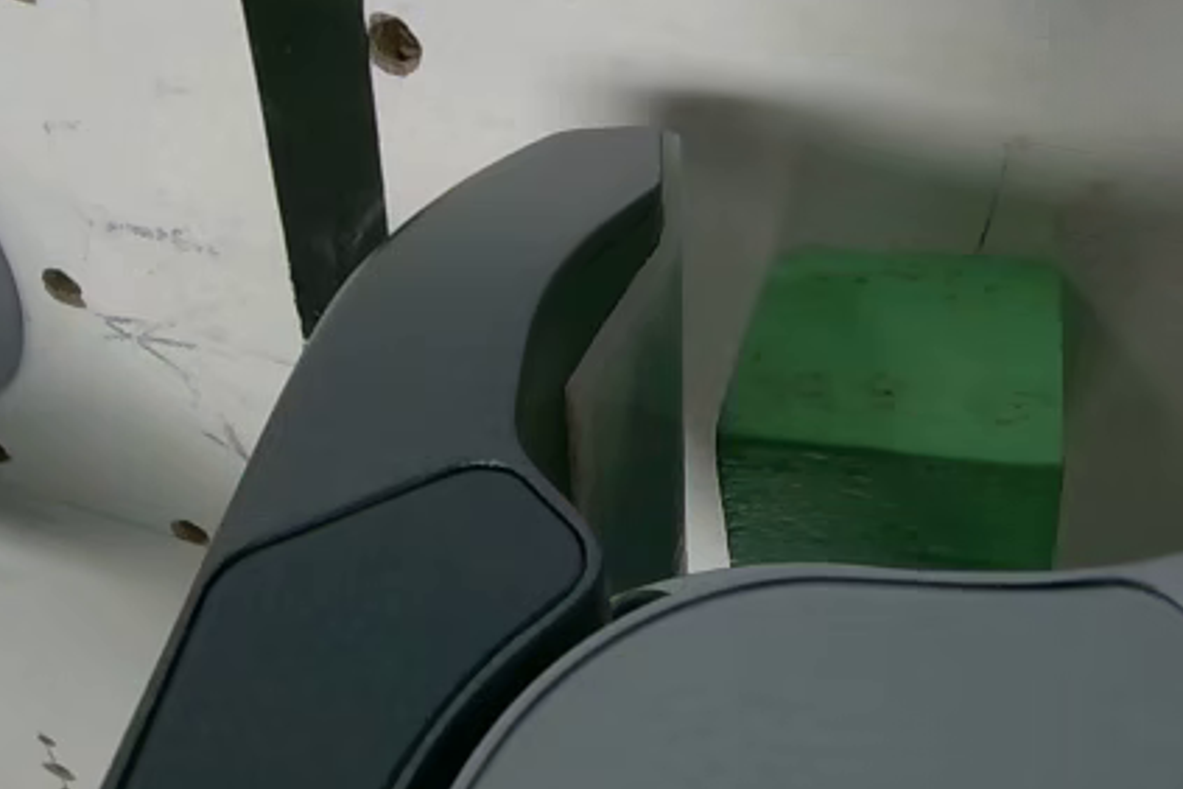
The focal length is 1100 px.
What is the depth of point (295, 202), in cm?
17.9
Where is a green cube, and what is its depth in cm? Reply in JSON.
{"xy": [893, 409], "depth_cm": 12.6}
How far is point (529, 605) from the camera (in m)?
0.066
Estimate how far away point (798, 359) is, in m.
0.135
